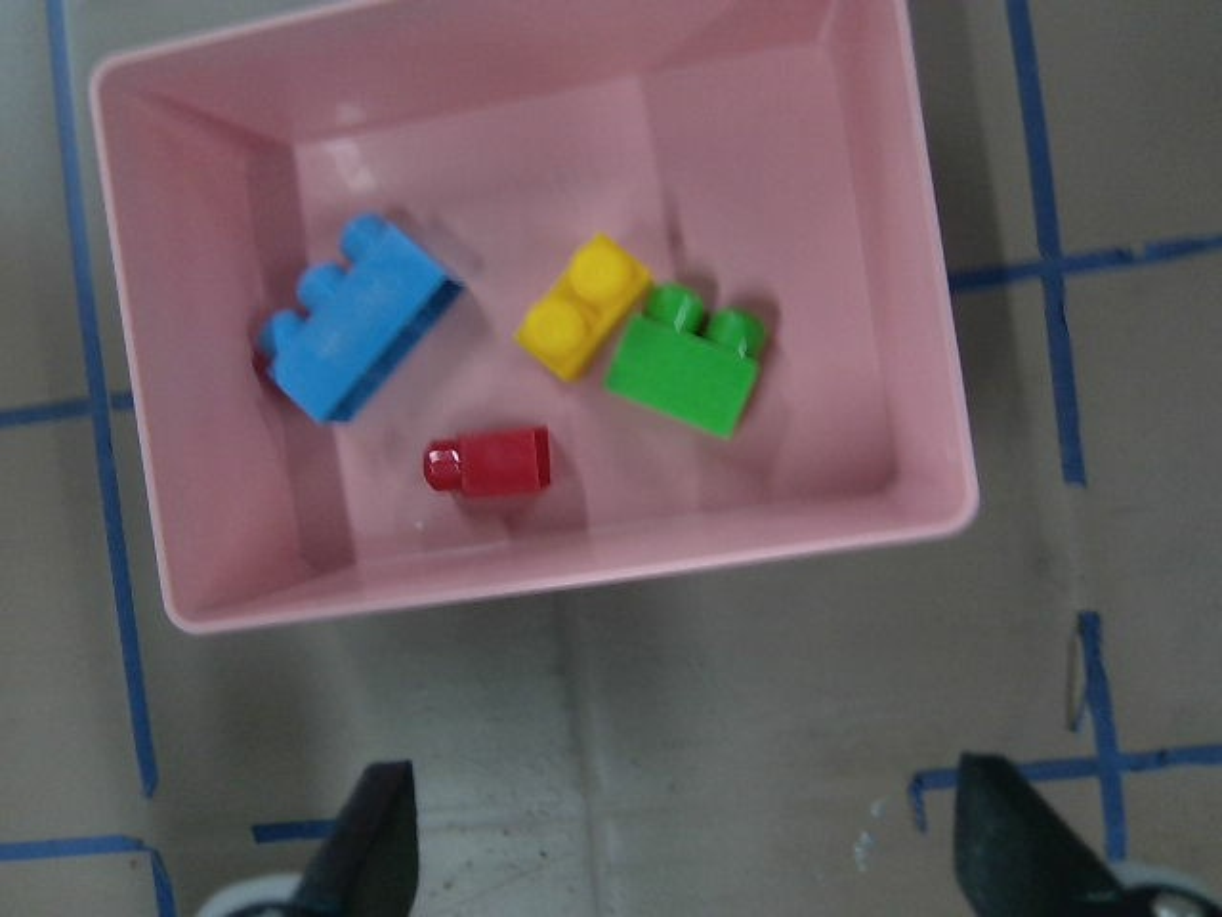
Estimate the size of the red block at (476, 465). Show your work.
True span ~ 5.9 cm
Edge pixels: (424, 471), (549, 458)
Span in pixels = sqrt((549 - 424)**2 + (471 - 458)**2) = 126 px
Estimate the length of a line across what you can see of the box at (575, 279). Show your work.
True span ~ 31.2 cm
Edge pixels: (126, 340), (936, 231)
Span in pixels = sqrt((936 - 126)**2 + (340 - 231)**2) = 817 px
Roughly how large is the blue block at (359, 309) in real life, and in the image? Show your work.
True span ~ 9.2 cm
Edge pixels: (287, 393), (416, 245)
Span in pixels = sqrt((416 - 287)**2 + (393 - 245)**2) = 196 px
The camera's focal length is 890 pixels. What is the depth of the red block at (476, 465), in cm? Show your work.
Depth = focal length * true span / span in pixels = 890 * 5.9 / 126 = 41.7 cm
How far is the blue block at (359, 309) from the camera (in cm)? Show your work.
Depth = focal length * true span / span in pixels = 890 * 9.2 / 196 = 41.8 cm
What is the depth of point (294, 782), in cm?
46.7
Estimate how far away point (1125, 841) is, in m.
0.419
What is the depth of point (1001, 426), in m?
0.414
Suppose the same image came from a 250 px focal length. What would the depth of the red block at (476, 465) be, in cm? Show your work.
Depth = focal length * true span / span in pixels = 250 * 5.9 / 126 = 11.7 cm
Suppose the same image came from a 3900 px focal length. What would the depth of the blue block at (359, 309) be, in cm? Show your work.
Depth = focal length * true span / span in pixels = 3900 * 9.2 / 196 = 183.1 cm
